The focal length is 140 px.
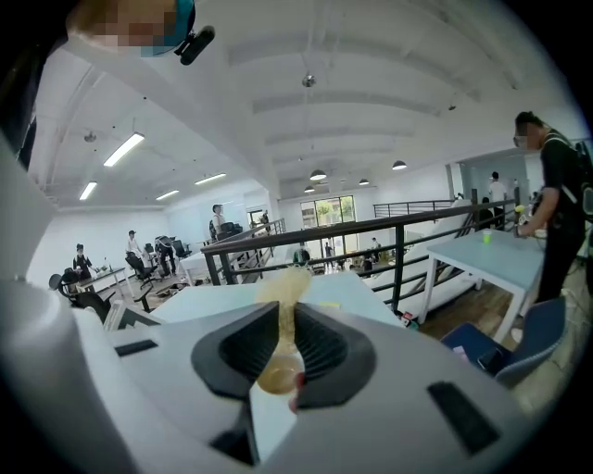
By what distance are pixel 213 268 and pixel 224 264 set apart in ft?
0.386

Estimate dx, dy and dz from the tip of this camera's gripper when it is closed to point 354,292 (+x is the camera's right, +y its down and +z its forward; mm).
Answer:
(304, 200, 471)

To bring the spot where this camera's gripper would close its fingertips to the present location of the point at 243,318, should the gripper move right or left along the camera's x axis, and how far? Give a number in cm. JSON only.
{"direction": "left", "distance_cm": 2.0}

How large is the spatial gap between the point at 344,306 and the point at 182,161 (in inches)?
197.72

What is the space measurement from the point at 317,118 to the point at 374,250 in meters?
3.735

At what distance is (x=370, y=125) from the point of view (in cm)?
319.1

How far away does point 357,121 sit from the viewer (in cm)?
307.7

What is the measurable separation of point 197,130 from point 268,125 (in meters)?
2.676

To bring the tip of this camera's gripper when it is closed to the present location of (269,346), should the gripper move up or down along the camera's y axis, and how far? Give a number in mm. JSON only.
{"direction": "down", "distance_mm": 26}

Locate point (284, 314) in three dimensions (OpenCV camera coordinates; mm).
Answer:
(-3, 60, 100)

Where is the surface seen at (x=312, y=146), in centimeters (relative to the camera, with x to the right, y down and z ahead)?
(80.7, -302.9, 422.7)

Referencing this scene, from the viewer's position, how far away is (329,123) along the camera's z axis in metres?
3.163

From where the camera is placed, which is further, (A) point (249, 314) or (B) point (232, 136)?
(B) point (232, 136)

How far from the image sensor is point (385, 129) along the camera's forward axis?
10.769 feet

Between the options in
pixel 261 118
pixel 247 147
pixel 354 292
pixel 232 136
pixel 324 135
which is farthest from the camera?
pixel 324 135

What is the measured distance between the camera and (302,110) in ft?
8.636

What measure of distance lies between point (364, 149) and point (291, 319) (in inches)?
248.49

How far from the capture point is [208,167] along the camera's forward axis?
409.8 cm

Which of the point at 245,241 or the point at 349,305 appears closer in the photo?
the point at 349,305

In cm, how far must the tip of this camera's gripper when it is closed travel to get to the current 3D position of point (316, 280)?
69.8

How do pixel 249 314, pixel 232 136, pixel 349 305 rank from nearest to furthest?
pixel 249 314 < pixel 349 305 < pixel 232 136

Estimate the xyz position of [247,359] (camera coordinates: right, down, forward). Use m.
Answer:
(-0.024, 0.071, 0.064)

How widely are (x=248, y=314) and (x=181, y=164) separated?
5150 millimetres

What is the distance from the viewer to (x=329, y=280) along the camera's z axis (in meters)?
0.735

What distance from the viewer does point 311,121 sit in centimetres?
305.9

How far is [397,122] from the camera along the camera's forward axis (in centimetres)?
290.1
